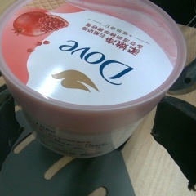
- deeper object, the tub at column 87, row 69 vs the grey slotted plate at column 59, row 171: grey slotted plate
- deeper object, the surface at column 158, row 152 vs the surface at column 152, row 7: surface at column 158, row 152
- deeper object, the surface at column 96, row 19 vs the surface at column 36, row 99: surface at column 96, row 19
